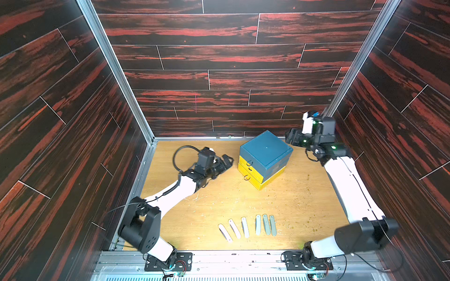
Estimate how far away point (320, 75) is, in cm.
90.1
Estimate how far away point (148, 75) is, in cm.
89.6
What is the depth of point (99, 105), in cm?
76.8
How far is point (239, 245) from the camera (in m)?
0.802
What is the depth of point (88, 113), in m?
0.708
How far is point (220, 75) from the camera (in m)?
0.890
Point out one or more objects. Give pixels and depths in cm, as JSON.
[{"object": "aluminium front rail", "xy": [217, 265], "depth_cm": 74.6}, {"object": "green fruit knife", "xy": [265, 221], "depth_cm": 85.8}]
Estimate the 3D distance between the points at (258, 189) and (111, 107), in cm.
87.3
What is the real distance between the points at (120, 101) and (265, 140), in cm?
81.2
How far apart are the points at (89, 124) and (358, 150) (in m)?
1.233
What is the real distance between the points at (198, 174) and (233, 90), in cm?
55.3
